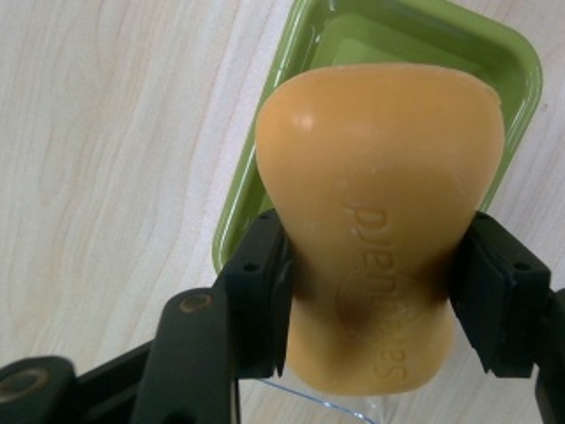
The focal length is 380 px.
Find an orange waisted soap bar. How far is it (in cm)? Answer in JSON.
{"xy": [378, 135], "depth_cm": 7.0}
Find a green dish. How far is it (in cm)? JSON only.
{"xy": [339, 30], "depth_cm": 15.3}
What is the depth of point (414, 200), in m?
0.074
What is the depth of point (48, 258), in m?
0.189
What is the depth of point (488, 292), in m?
0.077
